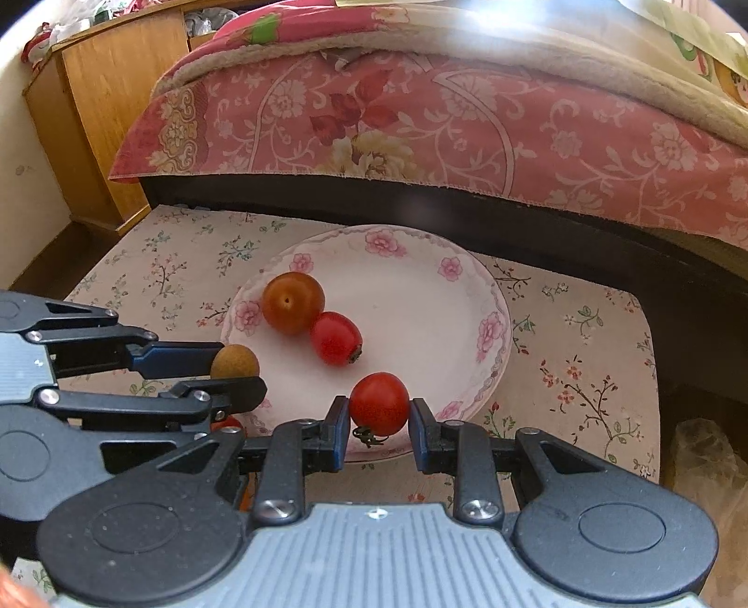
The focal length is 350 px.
(1) Can I get the width of the red tomato at pixel (336, 338)?
1. 34 mm 2. 56 mm 3. 92 mm 4. 153 mm
Solution: 1. 34 mm
(2) Straight-line distance, the red tomato at pixel (336, 338) to the white floral plate at pixel (429, 311)?
1. 36 mm 2. 287 mm 3. 71 mm 4. 143 mm
Solution: 3. 71 mm
(3) Of the two, the white floral plate and the red tomato at pixel (336, 338), which is closest to the camera?
1. the white floral plate 2. the red tomato
Solution: 2. the red tomato
